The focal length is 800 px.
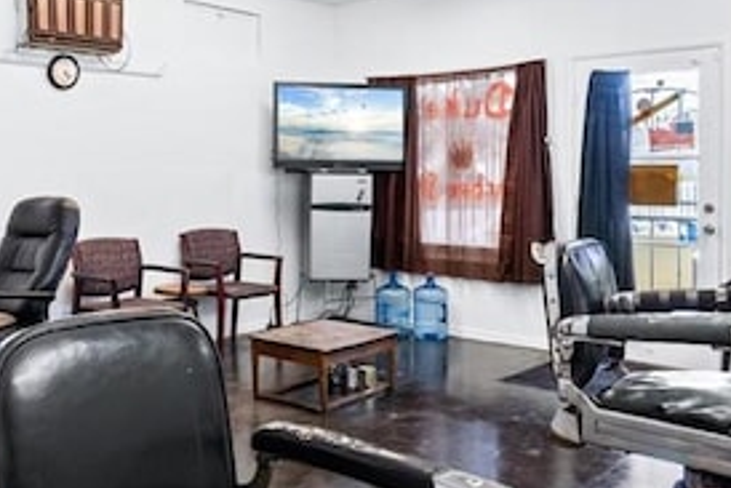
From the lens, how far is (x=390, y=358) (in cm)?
479

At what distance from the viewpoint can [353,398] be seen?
14.8 feet

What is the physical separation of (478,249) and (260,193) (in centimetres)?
177

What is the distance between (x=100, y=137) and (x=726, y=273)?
4.08 metres

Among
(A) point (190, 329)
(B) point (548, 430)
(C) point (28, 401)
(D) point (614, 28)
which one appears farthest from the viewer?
(D) point (614, 28)

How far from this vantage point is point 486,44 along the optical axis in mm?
6086

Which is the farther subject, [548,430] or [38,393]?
[548,430]

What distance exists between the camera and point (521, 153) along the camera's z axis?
19.4 ft

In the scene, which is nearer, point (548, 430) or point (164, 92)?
point (548, 430)

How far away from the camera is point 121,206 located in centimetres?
545

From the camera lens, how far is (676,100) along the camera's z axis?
5.39m

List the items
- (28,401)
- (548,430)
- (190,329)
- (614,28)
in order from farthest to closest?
1. (614,28)
2. (548,430)
3. (190,329)
4. (28,401)

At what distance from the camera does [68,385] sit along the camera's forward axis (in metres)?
1.43

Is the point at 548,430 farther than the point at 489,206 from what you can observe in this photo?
No

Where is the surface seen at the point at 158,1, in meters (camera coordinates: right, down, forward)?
(-1.52, -1.77, 5.57)

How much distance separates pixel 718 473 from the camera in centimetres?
233

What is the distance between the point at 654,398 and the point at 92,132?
407 centimetres

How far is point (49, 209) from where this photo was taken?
3940 millimetres

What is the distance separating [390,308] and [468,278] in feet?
2.28

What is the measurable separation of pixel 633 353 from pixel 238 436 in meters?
2.70

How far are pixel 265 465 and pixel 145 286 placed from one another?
4043 mm

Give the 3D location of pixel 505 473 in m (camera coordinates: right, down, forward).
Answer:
(0.56, 0.95, 3.58)

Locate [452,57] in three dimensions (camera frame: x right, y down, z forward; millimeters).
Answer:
(649, -1474, 6271)
